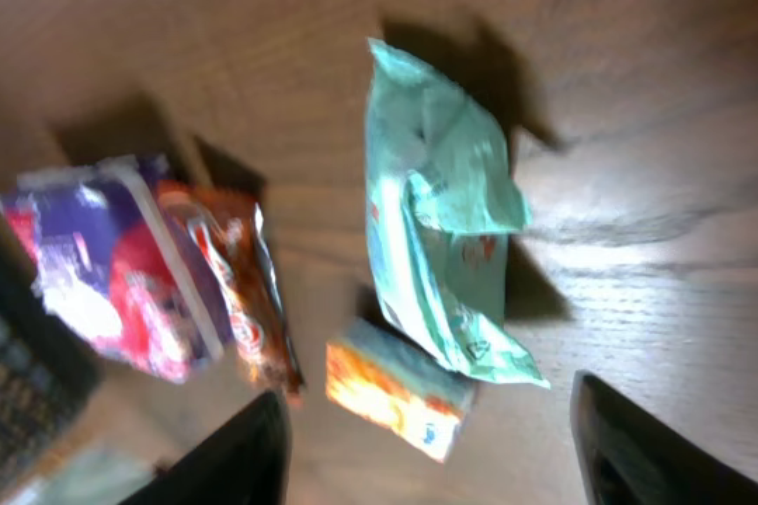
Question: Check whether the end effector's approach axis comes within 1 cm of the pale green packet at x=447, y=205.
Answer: no

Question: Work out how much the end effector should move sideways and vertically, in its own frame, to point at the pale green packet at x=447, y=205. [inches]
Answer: 0.3 in right, 1.1 in up

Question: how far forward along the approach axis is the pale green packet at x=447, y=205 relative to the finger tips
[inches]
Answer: roughly 2.1 in

